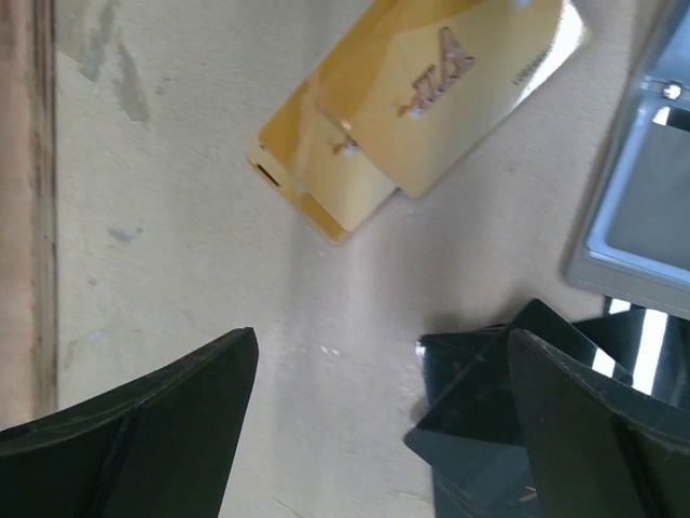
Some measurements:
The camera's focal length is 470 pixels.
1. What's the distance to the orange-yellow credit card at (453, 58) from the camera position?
16.9 cm
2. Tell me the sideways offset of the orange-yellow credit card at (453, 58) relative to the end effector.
right: 2.6 cm
